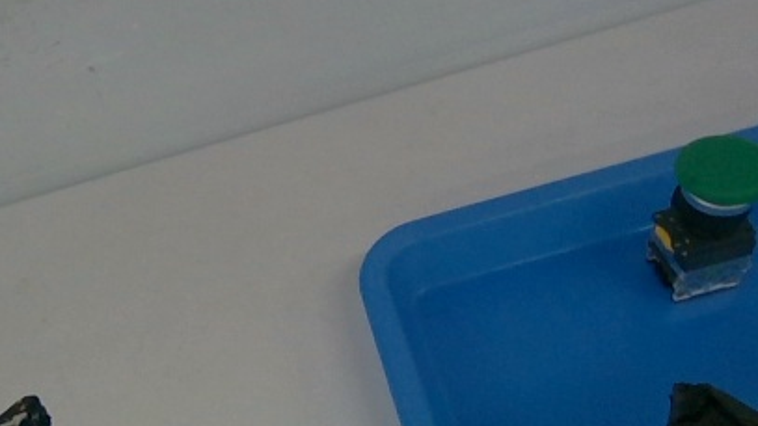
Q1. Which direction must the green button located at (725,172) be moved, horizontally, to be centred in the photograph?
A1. left

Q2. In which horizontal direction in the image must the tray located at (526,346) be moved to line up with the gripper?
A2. left

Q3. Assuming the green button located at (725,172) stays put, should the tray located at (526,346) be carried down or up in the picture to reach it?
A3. up

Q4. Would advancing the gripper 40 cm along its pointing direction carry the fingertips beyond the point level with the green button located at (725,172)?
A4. yes

